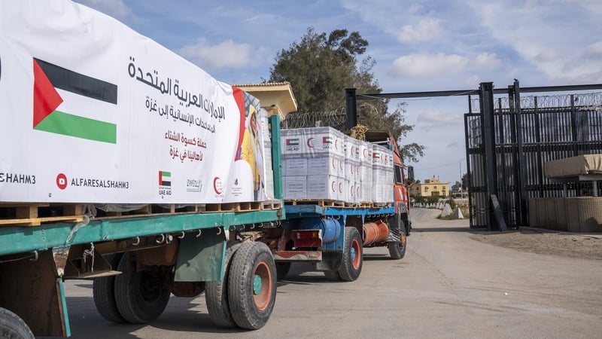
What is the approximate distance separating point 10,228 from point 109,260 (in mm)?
4188

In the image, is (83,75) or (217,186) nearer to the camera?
(83,75)

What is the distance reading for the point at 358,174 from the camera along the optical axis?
1162cm

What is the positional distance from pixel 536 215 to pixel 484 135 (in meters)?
4.22

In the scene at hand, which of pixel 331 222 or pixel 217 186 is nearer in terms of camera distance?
pixel 217 186

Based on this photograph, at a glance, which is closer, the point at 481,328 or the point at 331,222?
the point at 481,328

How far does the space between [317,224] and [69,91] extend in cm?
668

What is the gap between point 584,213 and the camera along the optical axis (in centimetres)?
1978

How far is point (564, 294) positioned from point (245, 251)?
5.79 metres

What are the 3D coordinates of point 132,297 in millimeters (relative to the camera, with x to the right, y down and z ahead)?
(-2173, 1657, 7051)

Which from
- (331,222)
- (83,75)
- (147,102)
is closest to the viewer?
(83,75)

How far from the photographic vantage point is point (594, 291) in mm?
9414

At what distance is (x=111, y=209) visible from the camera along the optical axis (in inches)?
163

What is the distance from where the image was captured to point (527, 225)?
2489 centimetres

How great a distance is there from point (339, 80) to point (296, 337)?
1209 inches

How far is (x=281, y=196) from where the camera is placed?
7.98m

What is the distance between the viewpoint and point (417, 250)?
18062mm

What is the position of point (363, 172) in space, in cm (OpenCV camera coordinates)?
(138, 7, 1197)

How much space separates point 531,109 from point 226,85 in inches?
891

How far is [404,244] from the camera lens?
15.7 m

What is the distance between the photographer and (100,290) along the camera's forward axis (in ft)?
23.1

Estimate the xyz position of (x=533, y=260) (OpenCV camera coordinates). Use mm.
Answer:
(6201, 2414, 14531)

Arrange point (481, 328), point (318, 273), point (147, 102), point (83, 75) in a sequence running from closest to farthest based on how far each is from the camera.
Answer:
point (83, 75) → point (147, 102) → point (481, 328) → point (318, 273)
